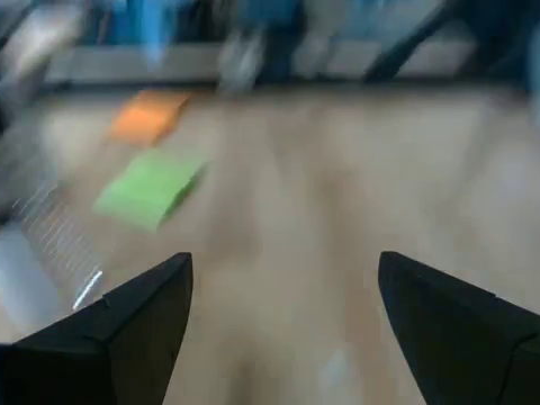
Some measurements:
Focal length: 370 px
> Which is more close to camera, pixel (332, 154) or pixel (306, 83)?
pixel (332, 154)
> Which is more close to camera, pixel (204, 244) or pixel (399, 275)?
pixel (399, 275)
> Which is more close to camera, pixel (266, 134) or pixel (72, 300)?
pixel (72, 300)
> I'd like to know the distance between pixel (266, 134) and pixel (204, 244). I need it in centimetres. Round it. Digits only.
19
> Estimate, in the real 3D scene, the distance from pixel (180, 149) to pixel (399, 275). I need it in centimetres. Round it. Digits only.
37
> Camera distance of pixel (180, 149), in centimetres? Round it. Digits only.
43
